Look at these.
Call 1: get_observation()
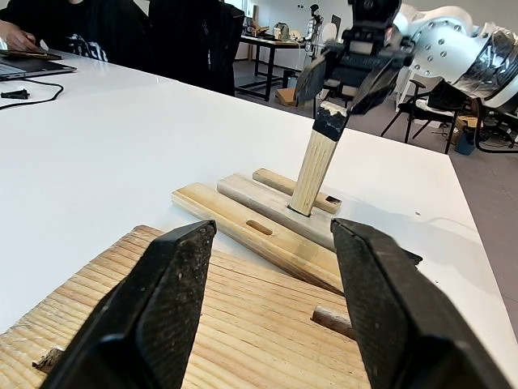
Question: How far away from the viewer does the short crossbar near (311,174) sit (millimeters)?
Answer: 257

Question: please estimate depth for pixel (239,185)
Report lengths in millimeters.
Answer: 308

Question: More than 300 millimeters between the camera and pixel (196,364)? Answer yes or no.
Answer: No.

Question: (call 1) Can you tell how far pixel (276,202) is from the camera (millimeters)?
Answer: 293

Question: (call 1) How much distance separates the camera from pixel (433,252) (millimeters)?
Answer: 305

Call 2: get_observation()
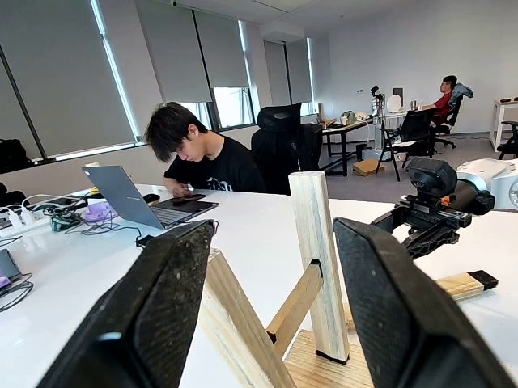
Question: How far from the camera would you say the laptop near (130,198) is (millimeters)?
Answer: 777

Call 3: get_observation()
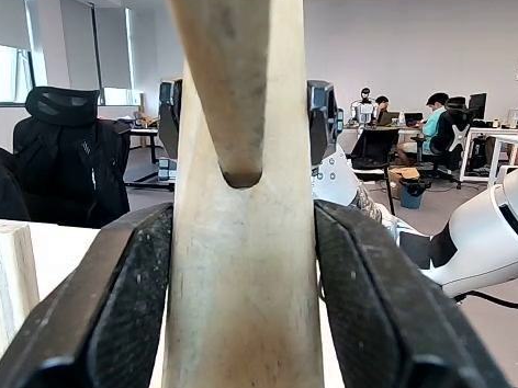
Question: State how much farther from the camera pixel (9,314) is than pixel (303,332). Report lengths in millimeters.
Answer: 113

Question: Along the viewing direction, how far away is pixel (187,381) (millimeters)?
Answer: 81

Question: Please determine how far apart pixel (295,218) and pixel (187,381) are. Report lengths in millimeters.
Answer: 48

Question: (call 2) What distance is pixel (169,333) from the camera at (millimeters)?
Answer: 65

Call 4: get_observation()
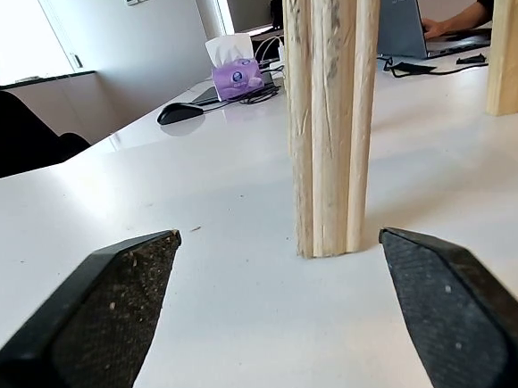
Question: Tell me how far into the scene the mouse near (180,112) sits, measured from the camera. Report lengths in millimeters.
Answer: 683

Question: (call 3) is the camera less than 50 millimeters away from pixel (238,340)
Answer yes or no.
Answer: No.

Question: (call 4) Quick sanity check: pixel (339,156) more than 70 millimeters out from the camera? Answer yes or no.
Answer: Yes.

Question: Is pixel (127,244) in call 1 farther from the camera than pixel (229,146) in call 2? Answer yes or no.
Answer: No.

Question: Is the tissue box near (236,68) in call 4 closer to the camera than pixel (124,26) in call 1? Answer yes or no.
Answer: Yes.

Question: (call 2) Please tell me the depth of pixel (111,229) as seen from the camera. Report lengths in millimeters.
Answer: 925

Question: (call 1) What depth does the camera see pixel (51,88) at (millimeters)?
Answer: 544

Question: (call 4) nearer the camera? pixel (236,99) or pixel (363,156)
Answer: pixel (363,156)

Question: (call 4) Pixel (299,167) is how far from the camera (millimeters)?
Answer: 150

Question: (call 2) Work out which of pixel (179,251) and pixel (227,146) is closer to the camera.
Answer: pixel (179,251)

